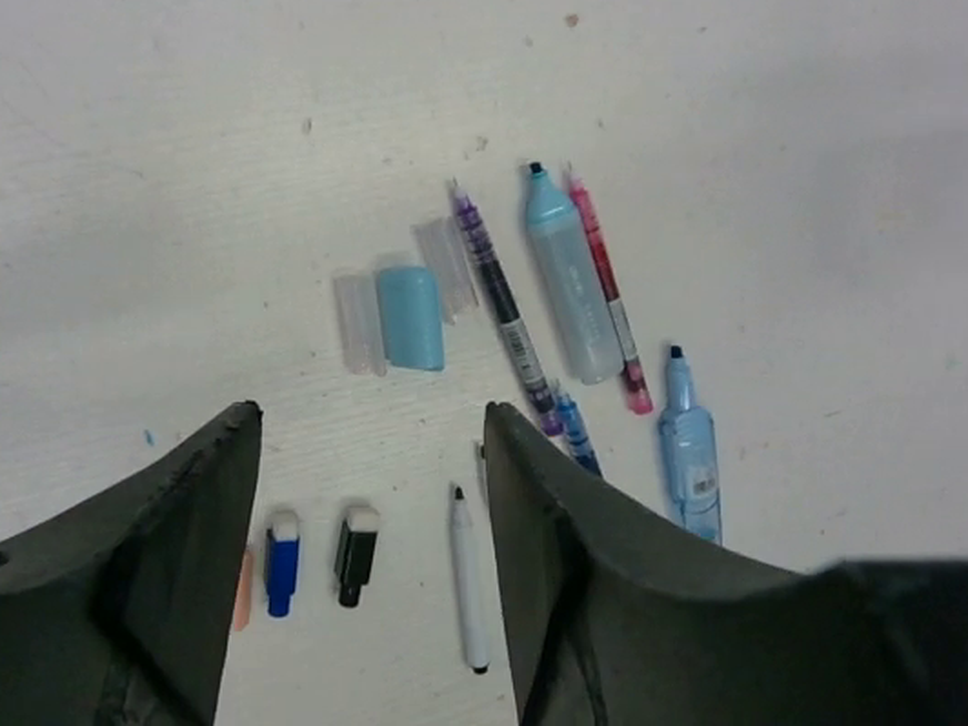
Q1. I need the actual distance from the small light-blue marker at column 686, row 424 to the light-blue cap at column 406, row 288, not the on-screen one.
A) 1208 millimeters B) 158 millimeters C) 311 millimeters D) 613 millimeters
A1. B)

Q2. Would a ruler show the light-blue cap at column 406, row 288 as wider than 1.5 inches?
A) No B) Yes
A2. A)

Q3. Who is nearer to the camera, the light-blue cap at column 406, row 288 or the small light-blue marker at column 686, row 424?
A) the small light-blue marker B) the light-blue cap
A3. B)

